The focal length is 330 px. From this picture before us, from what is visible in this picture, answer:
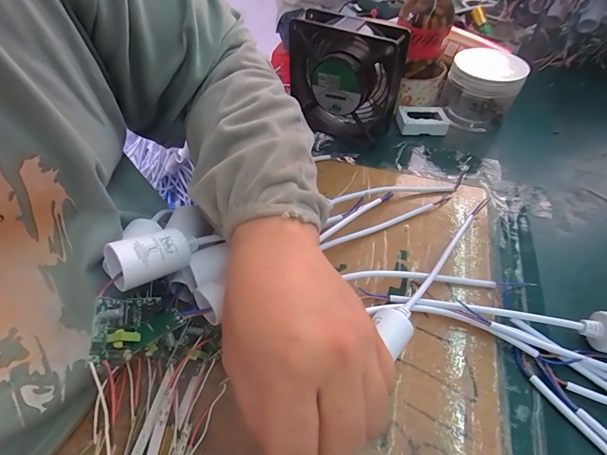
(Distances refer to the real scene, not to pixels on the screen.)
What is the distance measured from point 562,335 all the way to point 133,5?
37.3 centimetres

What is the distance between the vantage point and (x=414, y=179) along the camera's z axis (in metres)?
0.356

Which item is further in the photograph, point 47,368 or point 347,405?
point 47,368

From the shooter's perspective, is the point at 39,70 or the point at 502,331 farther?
the point at 502,331

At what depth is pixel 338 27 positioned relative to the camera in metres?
0.323

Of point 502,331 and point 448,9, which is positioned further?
point 448,9

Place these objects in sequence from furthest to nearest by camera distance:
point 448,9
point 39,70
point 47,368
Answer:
point 448,9, point 47,368, point 39,70

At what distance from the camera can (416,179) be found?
1.168ft

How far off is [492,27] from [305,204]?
50.8 cm

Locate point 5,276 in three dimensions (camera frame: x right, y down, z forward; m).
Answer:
(-0.173, 0.028, 0.194)

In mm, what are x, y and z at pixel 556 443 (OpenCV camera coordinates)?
(155, 132, 205)

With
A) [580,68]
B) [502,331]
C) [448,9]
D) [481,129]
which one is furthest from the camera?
[580,68]

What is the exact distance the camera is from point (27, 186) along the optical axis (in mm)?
179

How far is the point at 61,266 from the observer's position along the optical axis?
21.2cm

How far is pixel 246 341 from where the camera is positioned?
0.527ft

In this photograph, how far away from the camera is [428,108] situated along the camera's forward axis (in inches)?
16.53

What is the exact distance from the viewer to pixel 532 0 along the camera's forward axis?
0.513 meters

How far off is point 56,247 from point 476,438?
0.284 meters

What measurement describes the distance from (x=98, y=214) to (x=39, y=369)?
97 millimetres

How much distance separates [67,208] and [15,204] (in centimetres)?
2.6

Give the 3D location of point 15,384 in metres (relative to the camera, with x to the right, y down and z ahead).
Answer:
(-0.162, 0.089, 0.188)

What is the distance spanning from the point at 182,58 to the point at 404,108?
27.2 centimetres

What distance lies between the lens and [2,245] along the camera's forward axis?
0.188 metres
